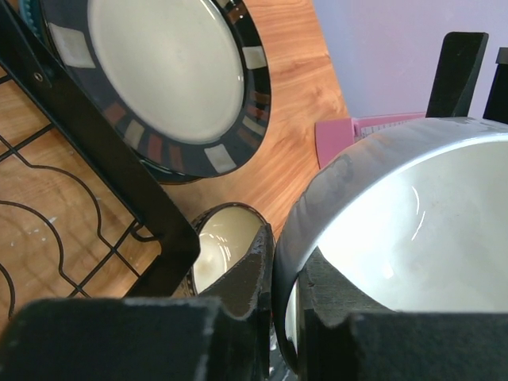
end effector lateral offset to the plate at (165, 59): left by 4.2 inches
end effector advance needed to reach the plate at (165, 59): 7.7 inches
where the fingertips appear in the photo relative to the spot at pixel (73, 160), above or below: below
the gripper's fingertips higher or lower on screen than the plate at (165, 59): lower
